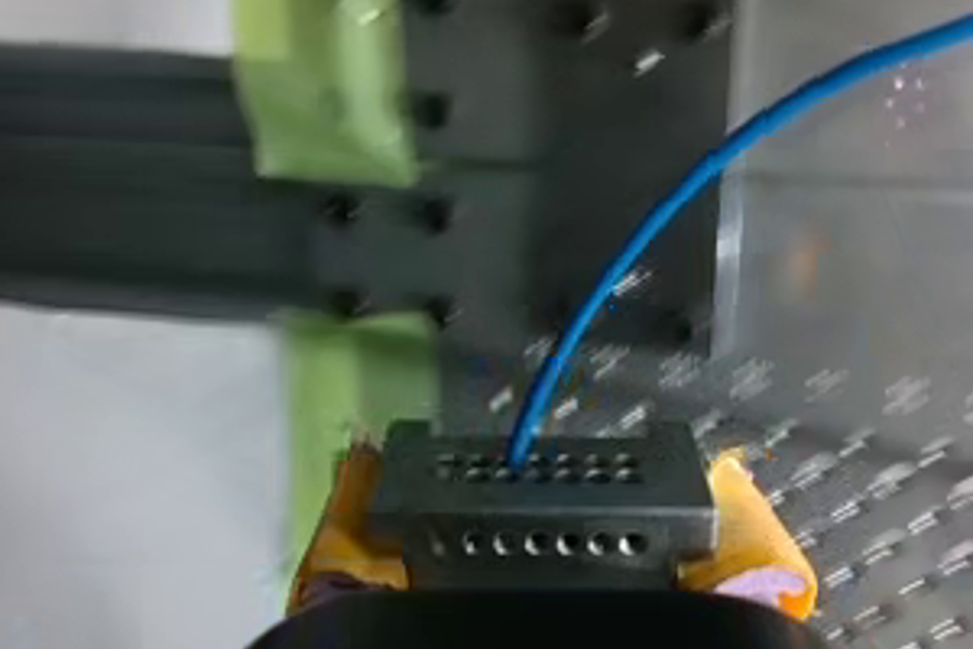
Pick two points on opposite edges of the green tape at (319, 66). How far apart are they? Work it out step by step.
Physical span ≈ 5.0 cm
Edges: (234, 69), (403, 60)
Apparent span = sqrt((403 - 234)^2 + (69 - 60)^2) = 169 px
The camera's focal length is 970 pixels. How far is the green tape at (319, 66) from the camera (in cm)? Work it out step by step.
Distance from the camera = focal length * physical span / apparent span = 970 * 5.0 / 169 = 28.7 cm
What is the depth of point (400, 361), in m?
0.298
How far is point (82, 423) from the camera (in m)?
0.338
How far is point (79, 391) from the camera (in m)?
0.334
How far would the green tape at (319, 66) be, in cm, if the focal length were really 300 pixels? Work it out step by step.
Distance from the camera = focal length * physical span / apparent span = 300 * 5.0 / 169 = 8.9 cm
